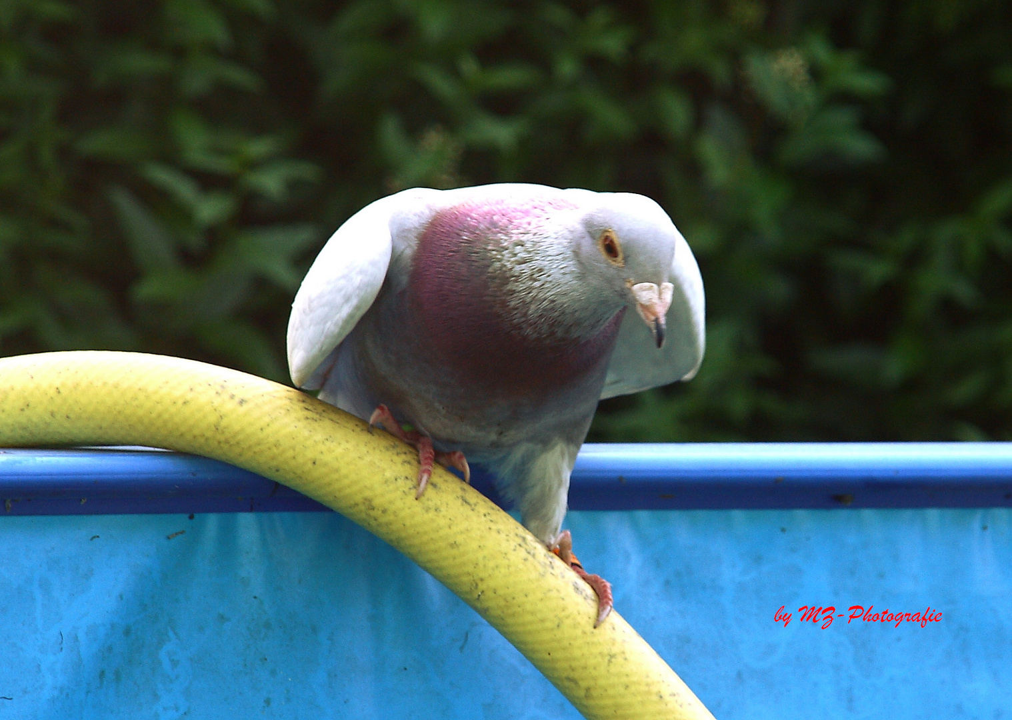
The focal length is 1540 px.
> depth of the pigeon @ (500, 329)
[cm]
54.5 centimeters
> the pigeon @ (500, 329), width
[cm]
15.0 centimeters
